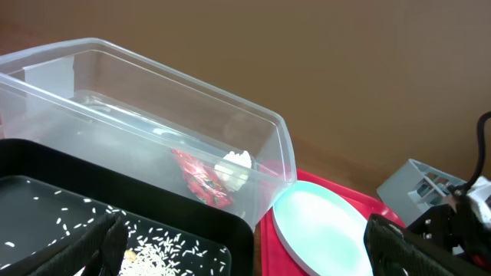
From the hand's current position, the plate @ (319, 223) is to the right.
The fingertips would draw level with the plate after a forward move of 21.5 cm.
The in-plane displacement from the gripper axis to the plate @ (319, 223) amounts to 11.3 cm right and 21.3 cm down.
